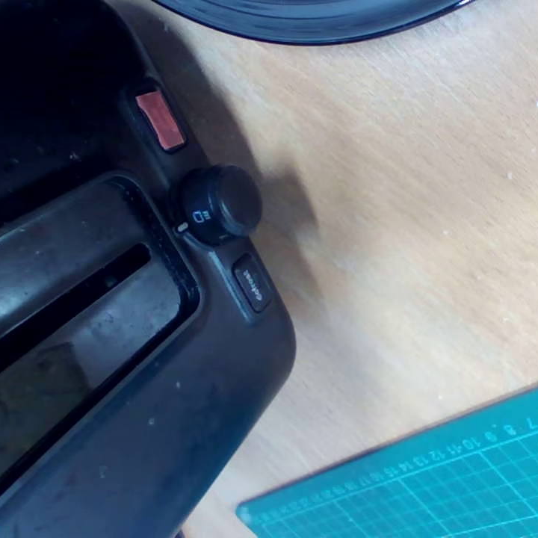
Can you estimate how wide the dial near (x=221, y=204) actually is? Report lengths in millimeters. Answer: Just about 37mm.
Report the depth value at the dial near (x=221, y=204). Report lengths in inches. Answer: It's about 9.8in away.
